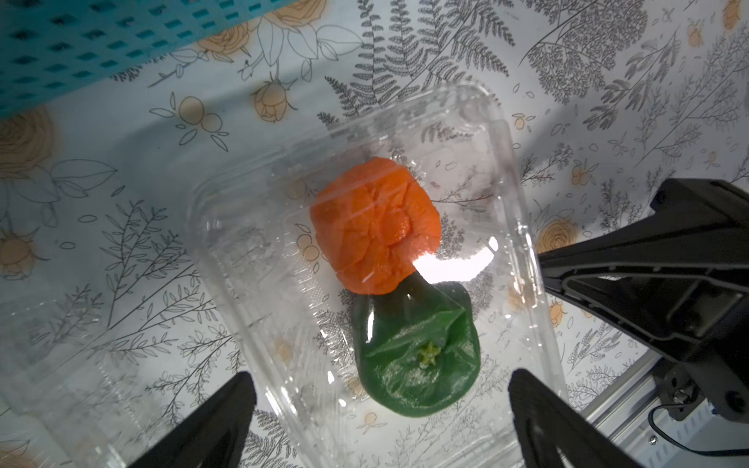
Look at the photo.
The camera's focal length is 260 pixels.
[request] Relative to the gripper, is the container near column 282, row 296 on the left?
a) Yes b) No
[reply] a)
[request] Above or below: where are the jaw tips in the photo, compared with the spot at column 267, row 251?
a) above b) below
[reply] b)
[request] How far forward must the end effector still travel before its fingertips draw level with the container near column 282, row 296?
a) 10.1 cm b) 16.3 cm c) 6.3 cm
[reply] c)
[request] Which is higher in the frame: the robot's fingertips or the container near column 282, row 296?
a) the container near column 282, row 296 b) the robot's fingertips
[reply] a)
